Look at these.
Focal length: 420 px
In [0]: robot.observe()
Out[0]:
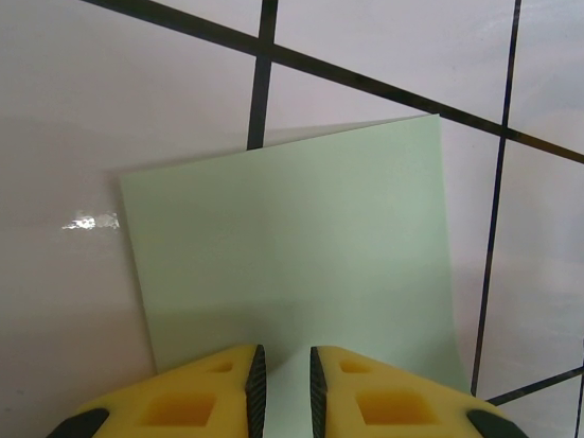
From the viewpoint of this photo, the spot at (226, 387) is 72 mm away.
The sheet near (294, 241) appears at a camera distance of 99 mm.
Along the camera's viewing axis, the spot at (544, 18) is 158 mm out.
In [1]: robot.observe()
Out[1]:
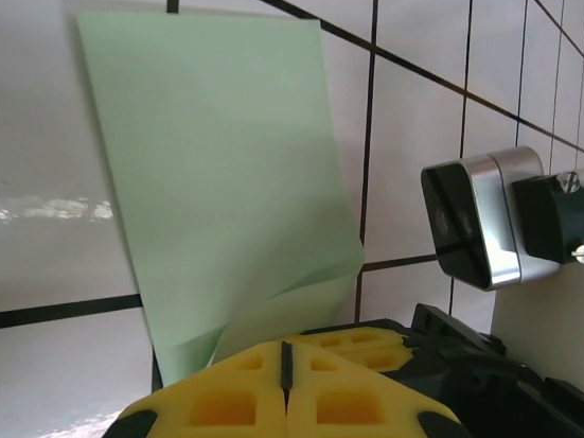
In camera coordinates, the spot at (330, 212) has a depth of 176 mm.
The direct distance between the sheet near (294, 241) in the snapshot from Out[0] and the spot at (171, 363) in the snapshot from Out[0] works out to 37 mm.
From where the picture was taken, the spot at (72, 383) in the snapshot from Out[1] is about 108 mm away.
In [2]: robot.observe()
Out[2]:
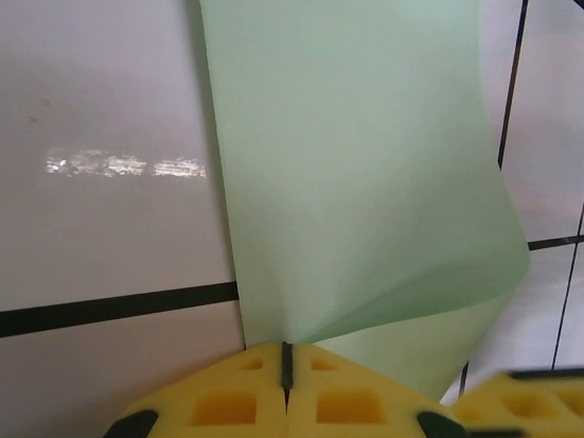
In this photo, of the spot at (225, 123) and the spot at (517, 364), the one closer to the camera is the spot at (225, 123).
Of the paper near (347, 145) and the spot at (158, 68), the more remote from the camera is the paper near (347, 145).
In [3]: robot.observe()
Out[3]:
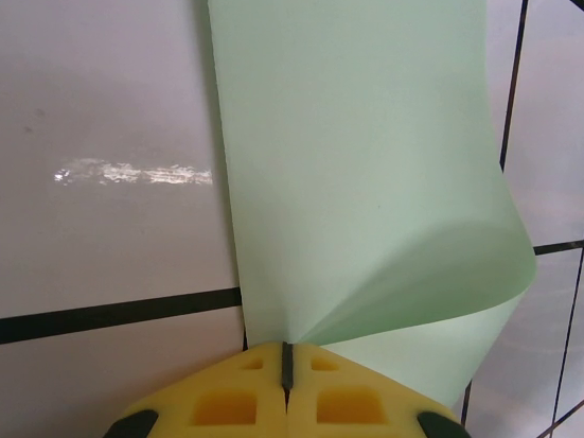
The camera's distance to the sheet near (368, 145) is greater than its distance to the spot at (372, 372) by 25 mm.
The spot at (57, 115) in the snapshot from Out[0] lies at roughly 68 mm from the camera.
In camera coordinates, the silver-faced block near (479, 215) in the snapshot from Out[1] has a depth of 125 mm.
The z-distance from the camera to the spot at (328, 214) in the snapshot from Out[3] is 98 mm.
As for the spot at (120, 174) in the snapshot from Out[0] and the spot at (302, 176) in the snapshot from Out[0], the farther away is the spot at (302, 176) in the snapshot from Out[0].
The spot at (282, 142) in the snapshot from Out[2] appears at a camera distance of 86 mm.
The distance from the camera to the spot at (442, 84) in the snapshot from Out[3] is 118 mm.
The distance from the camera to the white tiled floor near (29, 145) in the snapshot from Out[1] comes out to 96 mm.
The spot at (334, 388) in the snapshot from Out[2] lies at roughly 72 mm from the camera.
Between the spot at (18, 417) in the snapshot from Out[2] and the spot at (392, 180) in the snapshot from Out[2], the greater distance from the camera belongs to the spot at (392, 180) in the snapshot from Out[2].
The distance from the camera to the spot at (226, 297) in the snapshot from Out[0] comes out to 90 mm.
